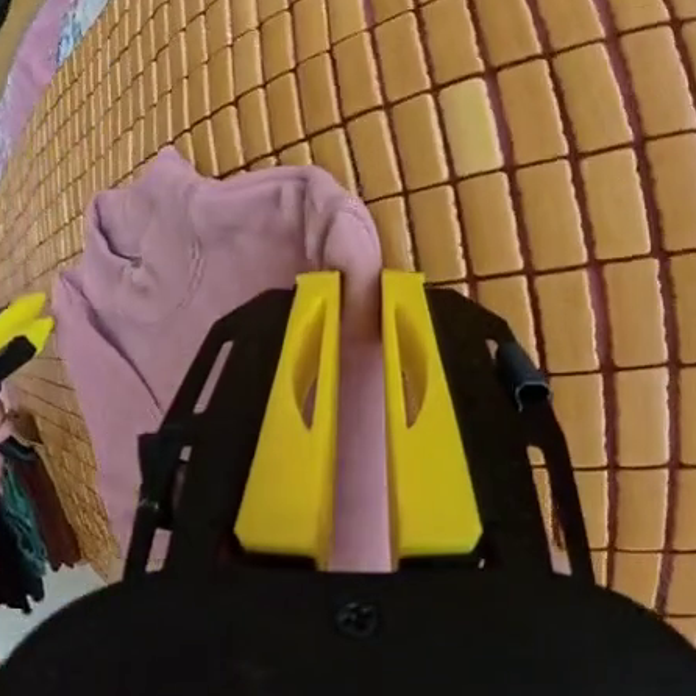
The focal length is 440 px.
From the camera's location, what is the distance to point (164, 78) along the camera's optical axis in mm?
284

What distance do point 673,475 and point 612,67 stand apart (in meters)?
0.164

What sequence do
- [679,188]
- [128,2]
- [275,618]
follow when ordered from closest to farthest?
[275,618] → [679,188] → [128,2]

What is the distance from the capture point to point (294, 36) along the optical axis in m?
0.209

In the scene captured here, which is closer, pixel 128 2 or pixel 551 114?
pixel 551 114

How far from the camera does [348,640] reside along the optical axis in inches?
1.91

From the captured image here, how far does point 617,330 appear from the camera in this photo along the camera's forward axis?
0.499ft

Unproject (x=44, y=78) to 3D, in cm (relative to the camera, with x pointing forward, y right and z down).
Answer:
(47.2, -45.1, -36.9)

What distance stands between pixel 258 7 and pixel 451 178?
0.177 meters

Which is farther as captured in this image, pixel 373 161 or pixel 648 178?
pixel 373 161

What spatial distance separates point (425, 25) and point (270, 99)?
0.336 ft

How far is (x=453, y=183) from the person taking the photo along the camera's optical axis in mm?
179

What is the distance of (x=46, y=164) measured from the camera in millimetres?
486

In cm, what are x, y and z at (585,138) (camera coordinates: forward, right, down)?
(14.0, 9.2, -7.7)

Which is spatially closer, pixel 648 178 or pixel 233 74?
pixel 648 178

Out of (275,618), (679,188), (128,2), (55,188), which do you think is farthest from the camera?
(55,188)

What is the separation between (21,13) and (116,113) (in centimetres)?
66.3

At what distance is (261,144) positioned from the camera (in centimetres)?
23.7

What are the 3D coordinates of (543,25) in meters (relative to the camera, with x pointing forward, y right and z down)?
(0.135, 0.080, -0.126)

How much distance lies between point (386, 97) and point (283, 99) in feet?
0.227

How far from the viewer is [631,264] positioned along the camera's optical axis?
0.143 meters

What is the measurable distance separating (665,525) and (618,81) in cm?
18.2

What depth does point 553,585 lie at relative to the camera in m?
0.052
